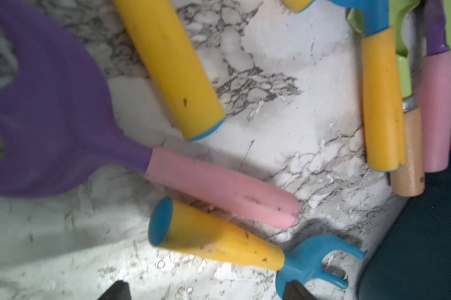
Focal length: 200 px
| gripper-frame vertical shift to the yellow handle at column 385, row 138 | 1.7 inches up |
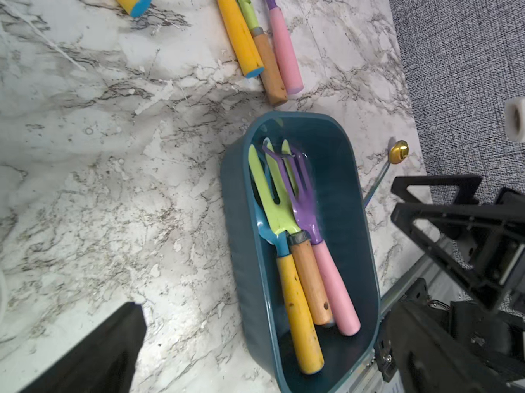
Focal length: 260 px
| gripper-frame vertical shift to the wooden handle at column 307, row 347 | 6.4 inches down |
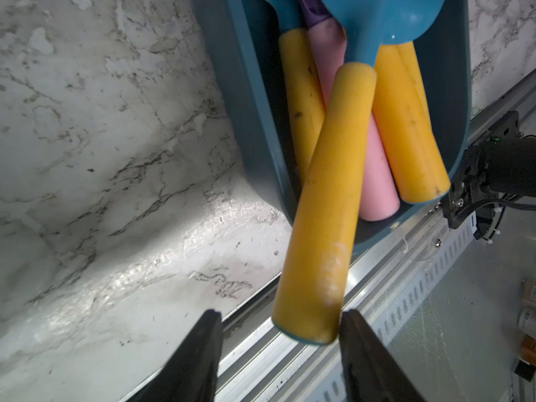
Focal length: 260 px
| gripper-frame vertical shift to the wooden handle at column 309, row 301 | 0.8 inches up |
